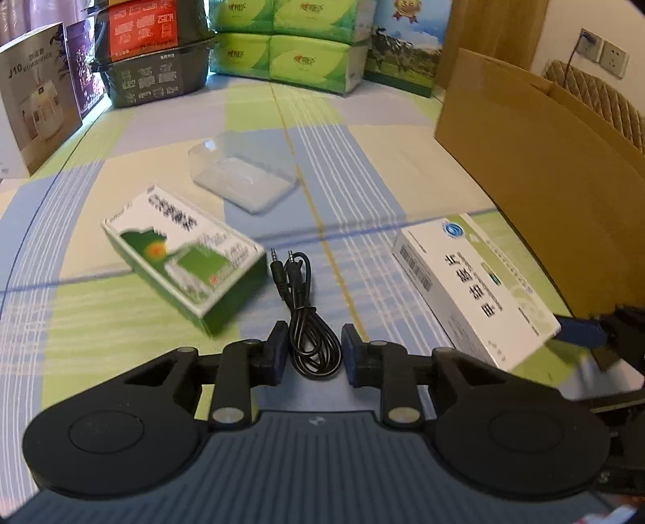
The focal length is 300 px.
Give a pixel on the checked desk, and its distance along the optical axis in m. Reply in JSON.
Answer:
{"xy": [121, 323], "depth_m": 0.159}

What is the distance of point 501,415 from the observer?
0.05 m

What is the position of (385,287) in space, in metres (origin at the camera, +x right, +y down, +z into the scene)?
(0.045, 0.021, 0.197)

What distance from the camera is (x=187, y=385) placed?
0.08 metres

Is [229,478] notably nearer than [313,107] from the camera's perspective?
Yes

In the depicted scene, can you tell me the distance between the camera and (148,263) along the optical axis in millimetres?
155

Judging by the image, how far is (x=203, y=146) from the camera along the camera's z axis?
0.28 m

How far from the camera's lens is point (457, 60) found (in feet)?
0.85

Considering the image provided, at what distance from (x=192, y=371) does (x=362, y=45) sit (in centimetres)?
47.4

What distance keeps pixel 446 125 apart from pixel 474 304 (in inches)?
9.89

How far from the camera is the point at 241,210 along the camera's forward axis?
0.760 feet

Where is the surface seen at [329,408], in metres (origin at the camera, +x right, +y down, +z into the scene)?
(0.006, 0.079, 0.143)

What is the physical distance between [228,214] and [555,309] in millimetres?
283

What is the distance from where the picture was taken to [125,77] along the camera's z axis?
12.33 inches

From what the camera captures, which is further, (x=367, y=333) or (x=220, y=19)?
(x=220, y=19)

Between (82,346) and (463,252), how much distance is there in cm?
26.2

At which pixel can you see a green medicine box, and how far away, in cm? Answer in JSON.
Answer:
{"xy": [182, 254], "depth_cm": 16.2}

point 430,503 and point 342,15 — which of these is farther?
point 342,15

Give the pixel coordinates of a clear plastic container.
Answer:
(246, 177)

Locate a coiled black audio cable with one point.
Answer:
(300,306)

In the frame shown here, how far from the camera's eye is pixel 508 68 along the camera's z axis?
26.7cm
